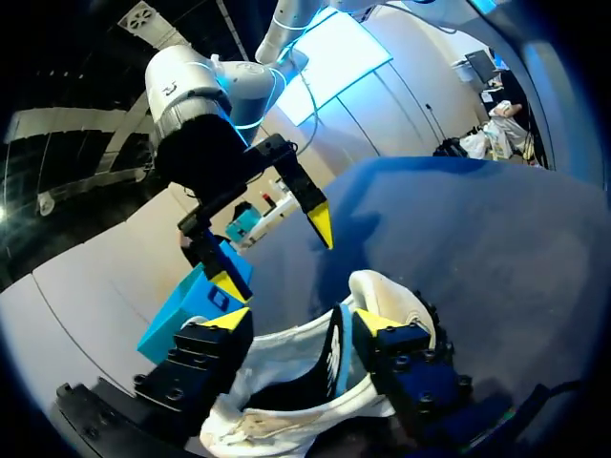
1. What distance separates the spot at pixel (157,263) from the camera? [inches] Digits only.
72.4
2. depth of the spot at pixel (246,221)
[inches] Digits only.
70.3
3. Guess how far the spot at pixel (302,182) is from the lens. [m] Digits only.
0.166
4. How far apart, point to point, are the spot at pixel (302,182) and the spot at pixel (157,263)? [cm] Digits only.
239.3
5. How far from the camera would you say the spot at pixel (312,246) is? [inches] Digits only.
19.9
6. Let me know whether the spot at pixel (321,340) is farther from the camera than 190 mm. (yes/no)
no
